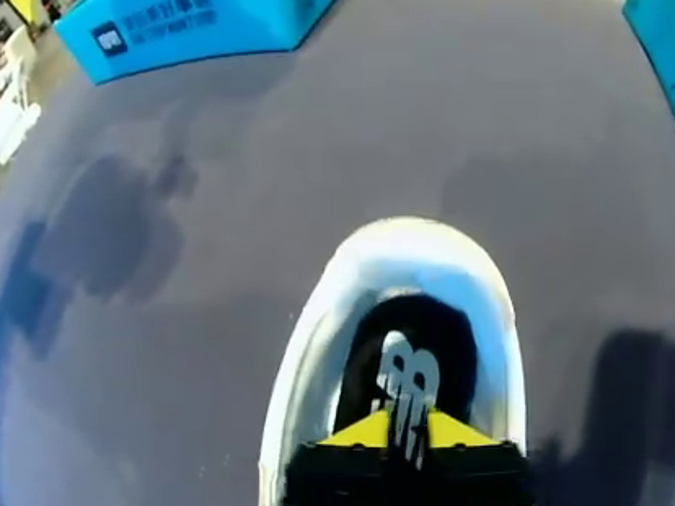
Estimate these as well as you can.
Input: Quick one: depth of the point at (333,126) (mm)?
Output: 251 mm
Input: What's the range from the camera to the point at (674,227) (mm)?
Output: 173 mm
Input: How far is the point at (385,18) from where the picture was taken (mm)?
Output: 306 mm
